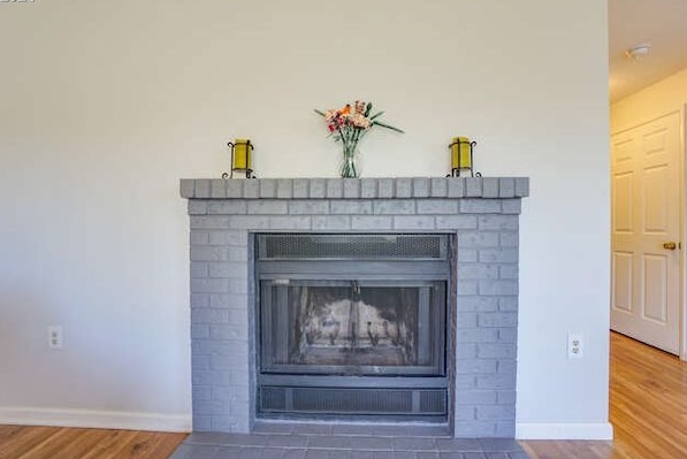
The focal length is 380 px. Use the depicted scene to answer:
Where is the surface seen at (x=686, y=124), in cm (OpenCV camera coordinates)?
(267, -82, 290)

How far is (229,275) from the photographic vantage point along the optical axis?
1.83 m

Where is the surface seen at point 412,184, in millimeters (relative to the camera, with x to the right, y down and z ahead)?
(319, -207, 1734)

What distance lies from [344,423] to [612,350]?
2591 millimetres

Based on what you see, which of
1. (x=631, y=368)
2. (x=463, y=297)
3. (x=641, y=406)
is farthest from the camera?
(x=631, y=368)

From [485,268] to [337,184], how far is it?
2.63 ft

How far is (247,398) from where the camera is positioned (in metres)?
1.84

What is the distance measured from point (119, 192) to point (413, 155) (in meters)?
1.52

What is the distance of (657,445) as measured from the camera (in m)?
1.77

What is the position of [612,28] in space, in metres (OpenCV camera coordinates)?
(1.67, -1.24, 2.31)

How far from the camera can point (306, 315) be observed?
1.97m

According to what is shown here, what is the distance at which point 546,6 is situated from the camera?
1852 mm

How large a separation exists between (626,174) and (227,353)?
150 inches

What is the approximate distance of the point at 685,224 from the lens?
2921mm

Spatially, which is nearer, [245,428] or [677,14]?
[245,428]

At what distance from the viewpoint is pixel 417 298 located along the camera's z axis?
1.91 meters

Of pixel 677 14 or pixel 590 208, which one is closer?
pixel 590 208

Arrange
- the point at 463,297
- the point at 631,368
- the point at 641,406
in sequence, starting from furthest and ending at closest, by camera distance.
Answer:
the point at 631,368 → the point at 641,406 → the point at 463,297

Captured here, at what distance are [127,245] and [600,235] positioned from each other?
2.38 m

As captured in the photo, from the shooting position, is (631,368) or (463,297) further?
(631,368)

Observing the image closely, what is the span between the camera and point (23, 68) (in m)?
2.00

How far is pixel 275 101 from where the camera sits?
192cm

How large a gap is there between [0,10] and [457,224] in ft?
8.54
